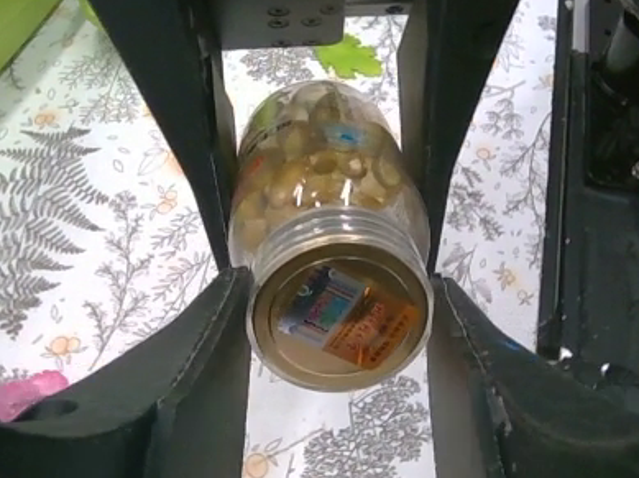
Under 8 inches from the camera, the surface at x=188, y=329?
yes

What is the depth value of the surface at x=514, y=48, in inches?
Around 19.4 inches.

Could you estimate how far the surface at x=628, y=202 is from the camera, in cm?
Roughly 42.0 centimetres.

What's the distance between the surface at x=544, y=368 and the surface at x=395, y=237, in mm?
~52 millimetres

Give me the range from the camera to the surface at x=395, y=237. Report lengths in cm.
I'd say 13.5 centimetres.

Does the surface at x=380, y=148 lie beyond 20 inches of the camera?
no

